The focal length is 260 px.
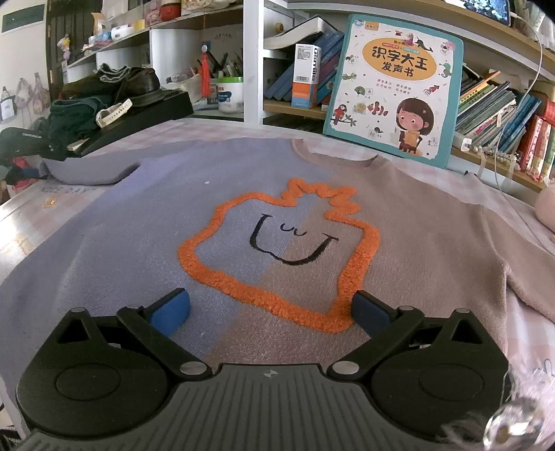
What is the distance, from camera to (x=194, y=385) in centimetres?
4.9

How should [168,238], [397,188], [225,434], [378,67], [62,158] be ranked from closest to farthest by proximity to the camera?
[225,434] < [168,238] < [397,188] < [378,67] < [62,158]

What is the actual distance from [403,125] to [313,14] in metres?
0.479

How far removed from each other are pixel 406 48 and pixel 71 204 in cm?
60.6

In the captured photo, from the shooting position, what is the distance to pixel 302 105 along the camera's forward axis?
0.505 meters

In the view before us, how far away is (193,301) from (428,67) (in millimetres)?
520

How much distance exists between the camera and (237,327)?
0.443ft

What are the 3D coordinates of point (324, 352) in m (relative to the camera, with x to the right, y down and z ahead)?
(0.030, 0.064, 0.124)

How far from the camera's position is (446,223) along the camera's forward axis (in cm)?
22.4

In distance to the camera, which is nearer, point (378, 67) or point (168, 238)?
point (168, 238)

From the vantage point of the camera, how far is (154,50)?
24.56 inches

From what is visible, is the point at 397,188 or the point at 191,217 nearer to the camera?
the point at 191,217

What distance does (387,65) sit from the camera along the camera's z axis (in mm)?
376

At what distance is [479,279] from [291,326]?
162 millimetres

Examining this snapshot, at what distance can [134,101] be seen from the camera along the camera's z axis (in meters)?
0.513

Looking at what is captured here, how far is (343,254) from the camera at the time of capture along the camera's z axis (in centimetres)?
18.8

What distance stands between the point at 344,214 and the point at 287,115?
1.388ft

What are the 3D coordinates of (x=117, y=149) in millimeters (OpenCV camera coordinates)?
(-290, -157, 422)

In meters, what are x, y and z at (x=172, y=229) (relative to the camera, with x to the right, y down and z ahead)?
(-0.079, -0.001, 0.206)

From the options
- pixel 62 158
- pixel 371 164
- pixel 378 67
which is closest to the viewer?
pixel 371 164

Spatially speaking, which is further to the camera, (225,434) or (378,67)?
(378,67)

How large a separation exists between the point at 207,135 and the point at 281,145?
0.177m

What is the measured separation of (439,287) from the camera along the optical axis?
158 millimetres
